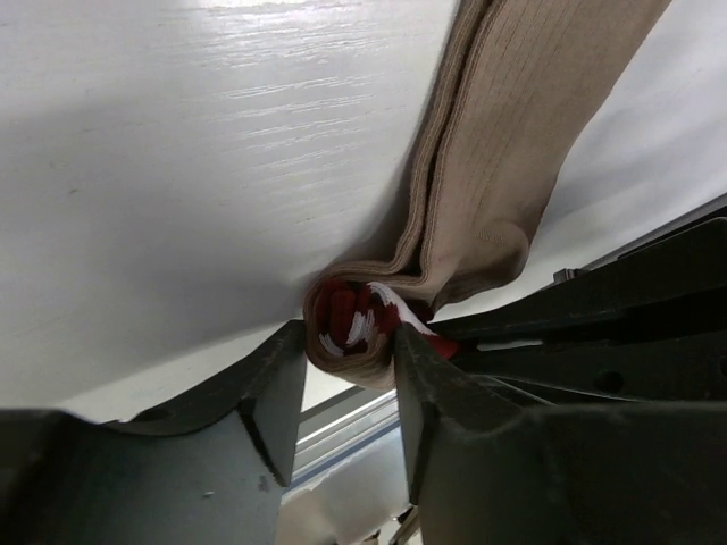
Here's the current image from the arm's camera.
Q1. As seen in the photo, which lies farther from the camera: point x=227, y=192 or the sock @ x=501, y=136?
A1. The sock @ x=501, y=136

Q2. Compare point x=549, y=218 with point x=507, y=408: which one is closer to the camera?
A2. Point x=507, y=408

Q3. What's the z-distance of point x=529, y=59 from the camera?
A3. 4.7 inches

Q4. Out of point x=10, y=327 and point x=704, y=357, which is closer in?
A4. Point x=10, y=327

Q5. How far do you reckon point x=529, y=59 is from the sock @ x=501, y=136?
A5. 0.9 inches

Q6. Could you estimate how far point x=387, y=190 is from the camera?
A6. 5.2 inches

